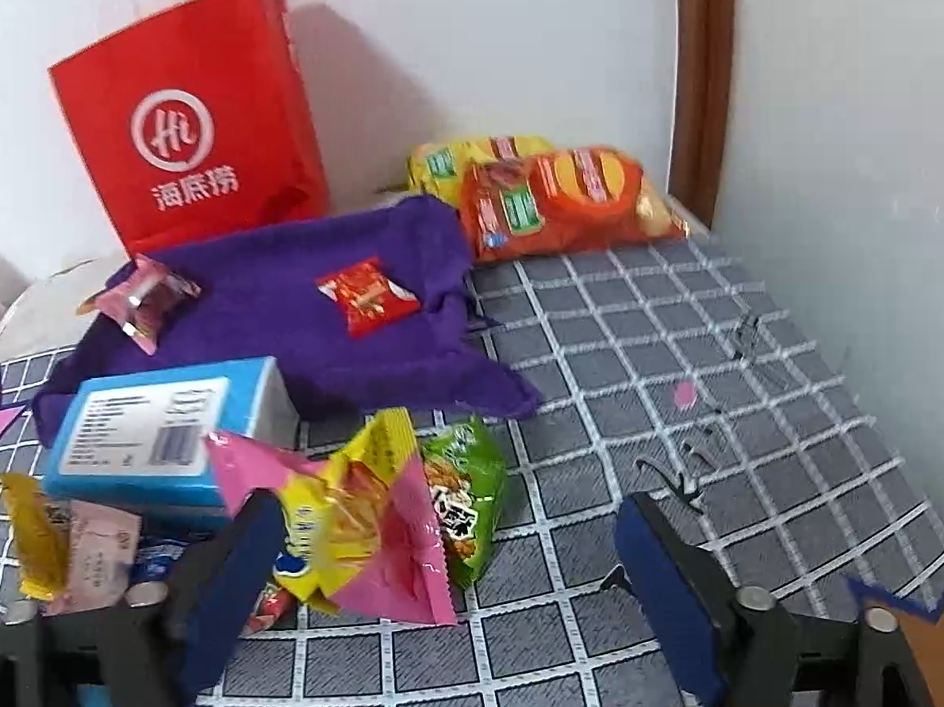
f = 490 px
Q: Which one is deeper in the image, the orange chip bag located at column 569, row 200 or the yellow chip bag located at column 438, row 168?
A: The yellow chip bag
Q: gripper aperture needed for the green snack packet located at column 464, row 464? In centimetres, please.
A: Roughly 3.1 cm
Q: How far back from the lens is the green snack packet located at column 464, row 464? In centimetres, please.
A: Roughly 22.0 cm
